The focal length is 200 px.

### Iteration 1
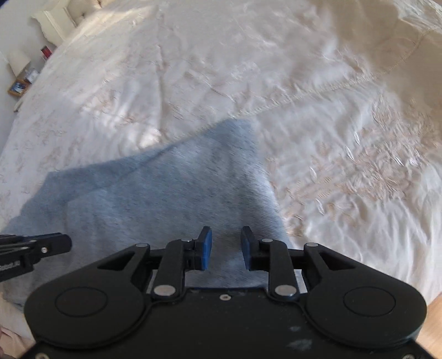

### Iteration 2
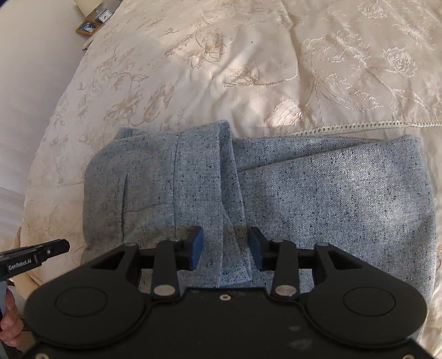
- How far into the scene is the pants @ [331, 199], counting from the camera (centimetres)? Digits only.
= 14.3
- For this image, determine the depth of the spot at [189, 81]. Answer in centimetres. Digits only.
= 25.0
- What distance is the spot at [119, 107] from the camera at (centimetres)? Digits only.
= 30.7
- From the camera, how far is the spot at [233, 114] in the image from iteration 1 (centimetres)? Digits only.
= 25.3
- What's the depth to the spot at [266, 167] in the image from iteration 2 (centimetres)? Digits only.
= 16.7
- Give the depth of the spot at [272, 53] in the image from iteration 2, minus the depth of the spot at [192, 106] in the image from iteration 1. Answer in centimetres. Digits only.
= -6.0
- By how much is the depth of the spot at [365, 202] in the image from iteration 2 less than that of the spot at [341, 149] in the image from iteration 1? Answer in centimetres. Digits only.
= 7.4
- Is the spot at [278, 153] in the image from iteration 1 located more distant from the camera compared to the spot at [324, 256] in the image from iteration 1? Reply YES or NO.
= YES.
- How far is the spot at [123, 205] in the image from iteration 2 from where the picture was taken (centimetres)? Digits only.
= 17.5
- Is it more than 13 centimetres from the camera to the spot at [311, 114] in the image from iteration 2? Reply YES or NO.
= YES.
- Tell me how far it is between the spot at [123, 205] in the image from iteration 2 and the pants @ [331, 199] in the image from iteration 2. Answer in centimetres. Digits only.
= 18.2
